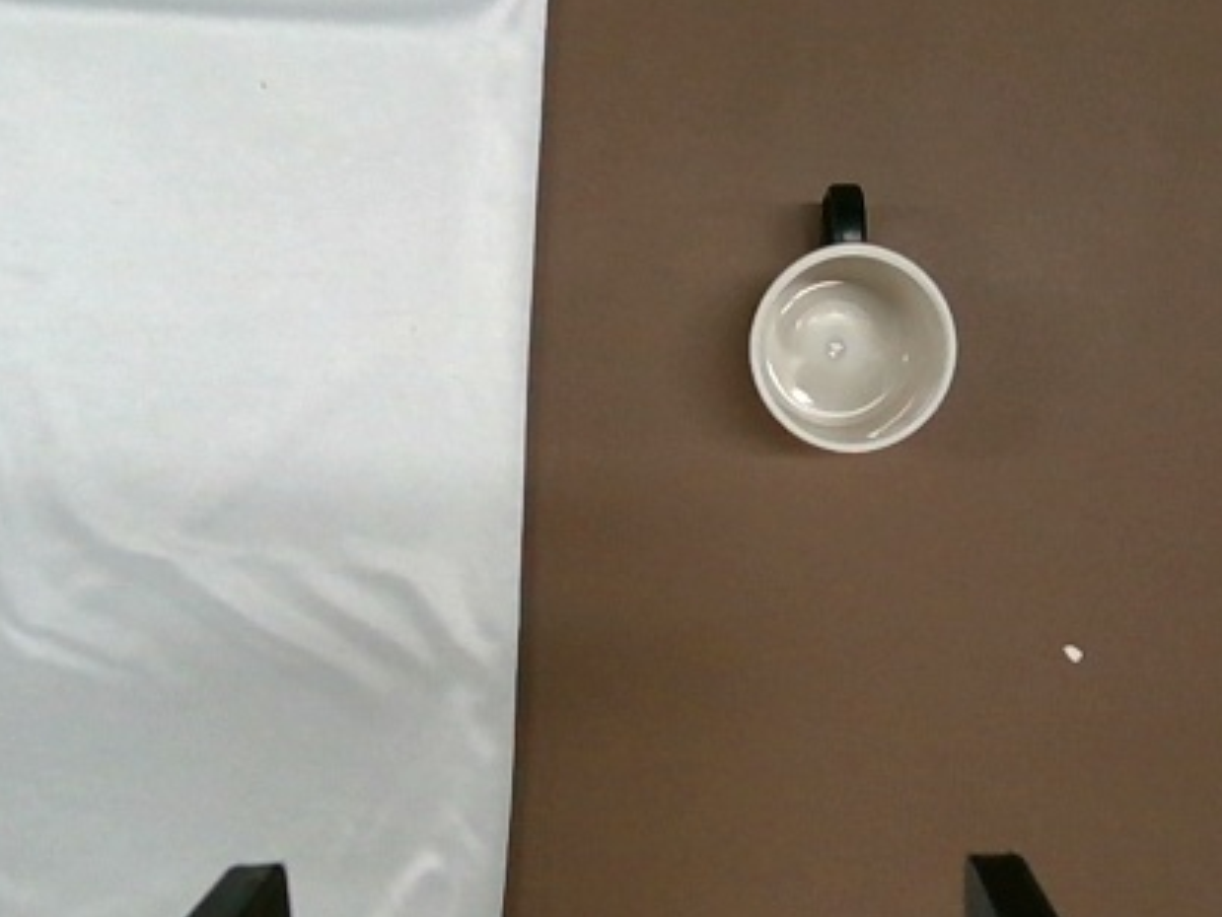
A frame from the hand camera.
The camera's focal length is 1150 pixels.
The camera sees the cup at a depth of 59.7 cm.
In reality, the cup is 9.8 cm wide.
